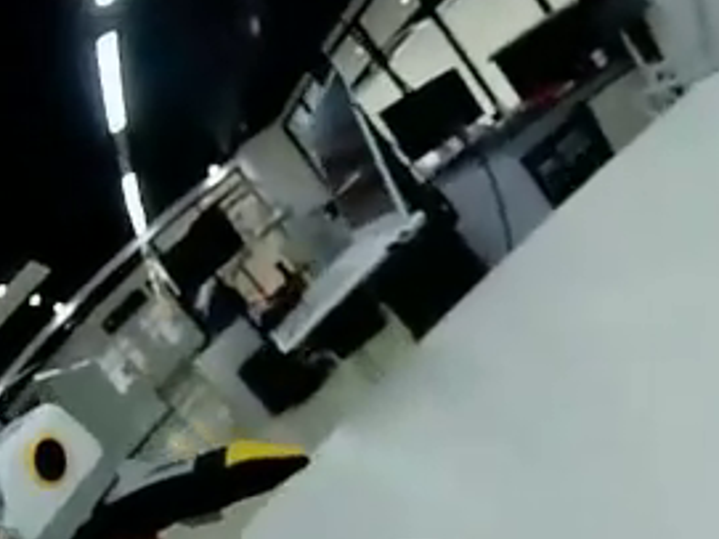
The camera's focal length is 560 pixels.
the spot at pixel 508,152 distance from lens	7 feet
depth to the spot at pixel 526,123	7 feet
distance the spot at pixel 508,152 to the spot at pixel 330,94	5 feet
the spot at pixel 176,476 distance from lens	1 foot
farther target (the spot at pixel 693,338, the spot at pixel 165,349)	The spot at pixel 165,349
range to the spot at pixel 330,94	3 feet
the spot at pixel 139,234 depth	17 feet
